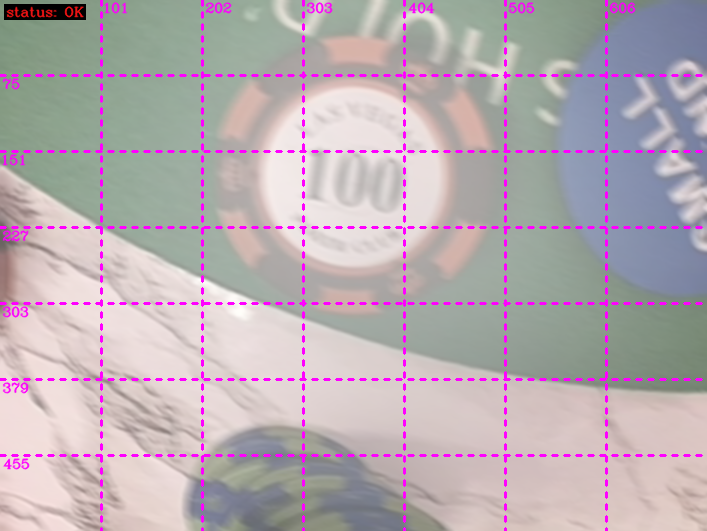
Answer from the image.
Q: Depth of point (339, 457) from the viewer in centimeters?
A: 10.7
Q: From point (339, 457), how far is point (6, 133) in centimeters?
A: 8.4
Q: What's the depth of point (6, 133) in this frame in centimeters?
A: 9.5
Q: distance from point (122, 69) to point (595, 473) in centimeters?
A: 11.5
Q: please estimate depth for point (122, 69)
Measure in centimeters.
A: 9.1
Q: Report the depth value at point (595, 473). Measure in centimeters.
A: 11.0
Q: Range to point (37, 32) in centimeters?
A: 9.0
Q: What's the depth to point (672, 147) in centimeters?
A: 8.6
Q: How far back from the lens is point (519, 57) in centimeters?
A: 8.8
